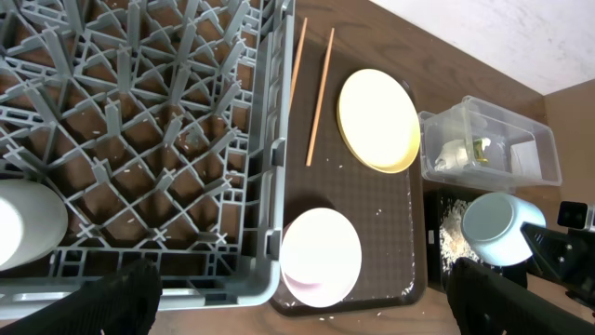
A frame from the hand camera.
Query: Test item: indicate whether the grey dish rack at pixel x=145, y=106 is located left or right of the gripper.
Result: left
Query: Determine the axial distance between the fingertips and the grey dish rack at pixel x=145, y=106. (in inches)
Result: approx. 10.6in
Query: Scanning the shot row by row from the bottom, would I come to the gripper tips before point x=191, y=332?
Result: no
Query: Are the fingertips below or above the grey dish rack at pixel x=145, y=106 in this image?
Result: below
